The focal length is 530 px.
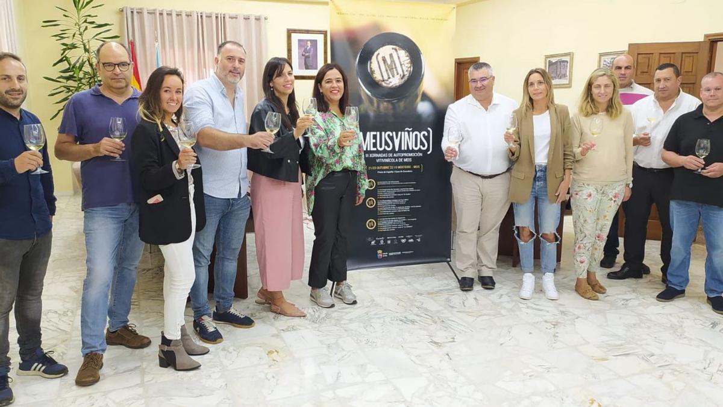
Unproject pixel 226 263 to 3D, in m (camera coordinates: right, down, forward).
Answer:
(-0.79, 0.35, 3.12)

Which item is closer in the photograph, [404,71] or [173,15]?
[404,71]

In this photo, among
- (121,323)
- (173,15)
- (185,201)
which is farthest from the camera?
(173,15)

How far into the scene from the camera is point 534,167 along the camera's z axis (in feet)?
11.7

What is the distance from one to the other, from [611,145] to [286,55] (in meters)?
6.25

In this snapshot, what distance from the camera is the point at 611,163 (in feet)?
11.5

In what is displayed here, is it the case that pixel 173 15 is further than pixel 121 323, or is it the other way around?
pixel 173 15

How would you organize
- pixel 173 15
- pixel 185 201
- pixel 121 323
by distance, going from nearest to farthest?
pixel 185 201, pixel 121 323, pixel 173 15

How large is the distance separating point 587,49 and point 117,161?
637 centimetres

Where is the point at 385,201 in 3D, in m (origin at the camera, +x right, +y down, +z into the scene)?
(0.18, -0.01, 3.88)

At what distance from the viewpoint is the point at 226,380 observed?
8.37 ft

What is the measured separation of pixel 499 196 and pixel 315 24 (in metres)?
6.01

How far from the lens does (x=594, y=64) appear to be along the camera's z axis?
6.95 metres

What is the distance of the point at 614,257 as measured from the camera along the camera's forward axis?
14.7 ft

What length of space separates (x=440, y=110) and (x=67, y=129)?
2.44 meters

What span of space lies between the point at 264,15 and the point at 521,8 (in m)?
3.92

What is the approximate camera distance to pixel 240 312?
3309 mm

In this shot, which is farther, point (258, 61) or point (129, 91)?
point (258, 61)

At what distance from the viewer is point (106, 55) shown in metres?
2.38

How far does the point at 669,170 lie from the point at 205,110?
3327 mm

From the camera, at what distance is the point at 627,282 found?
4.07 metres

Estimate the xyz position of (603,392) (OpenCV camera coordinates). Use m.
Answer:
(1.12, 0.87, 2.46)

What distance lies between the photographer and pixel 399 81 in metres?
3.75
